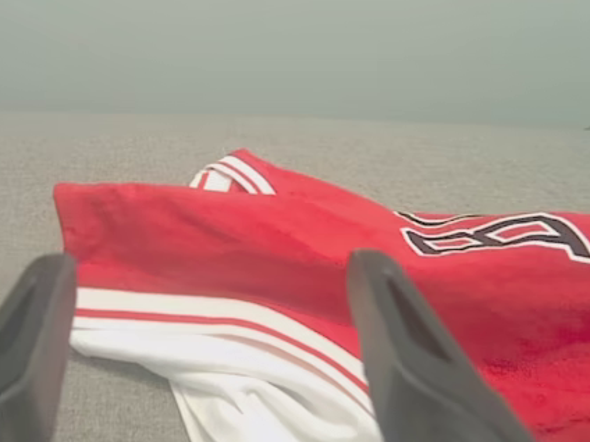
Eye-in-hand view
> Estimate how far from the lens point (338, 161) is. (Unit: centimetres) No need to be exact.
45 centimeters
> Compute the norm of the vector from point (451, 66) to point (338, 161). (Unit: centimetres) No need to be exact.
45 centimeters
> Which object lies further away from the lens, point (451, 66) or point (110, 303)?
point (451, 66)
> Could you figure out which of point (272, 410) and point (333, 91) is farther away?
point (333, 91)
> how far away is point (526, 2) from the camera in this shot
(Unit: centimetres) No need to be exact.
82 centimeters
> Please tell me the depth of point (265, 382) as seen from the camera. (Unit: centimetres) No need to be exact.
25 centimeters
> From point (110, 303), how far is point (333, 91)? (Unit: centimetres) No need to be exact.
62 centimeters
